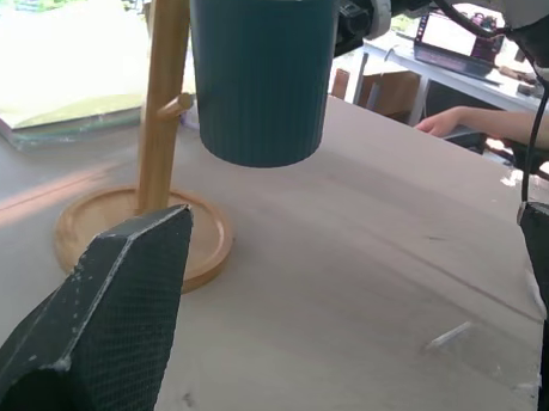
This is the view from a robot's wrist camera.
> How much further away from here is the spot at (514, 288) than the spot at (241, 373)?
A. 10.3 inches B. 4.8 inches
B. 4.8 inches
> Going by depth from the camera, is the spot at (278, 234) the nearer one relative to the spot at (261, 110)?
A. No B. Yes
A. No
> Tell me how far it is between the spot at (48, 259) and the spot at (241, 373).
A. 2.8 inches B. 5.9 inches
B. 5.9 inches
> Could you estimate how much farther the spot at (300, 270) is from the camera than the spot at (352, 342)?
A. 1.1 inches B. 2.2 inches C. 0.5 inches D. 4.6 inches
B. 2.2 inches
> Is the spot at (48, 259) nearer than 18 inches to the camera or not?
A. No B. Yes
B. Yes
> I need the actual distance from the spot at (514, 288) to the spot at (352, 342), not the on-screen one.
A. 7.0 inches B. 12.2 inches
A. 7.0 inches
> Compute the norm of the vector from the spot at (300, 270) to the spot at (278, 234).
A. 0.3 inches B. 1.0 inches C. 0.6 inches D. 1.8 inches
D. 1.8 inches
